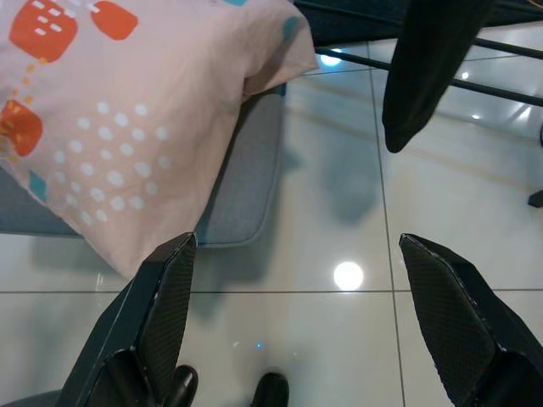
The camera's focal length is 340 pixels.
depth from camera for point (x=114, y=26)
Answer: around 38.7 cm
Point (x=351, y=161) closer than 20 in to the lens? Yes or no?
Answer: no
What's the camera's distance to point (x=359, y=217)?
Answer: around 86.3 cm
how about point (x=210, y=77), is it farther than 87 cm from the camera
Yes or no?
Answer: no
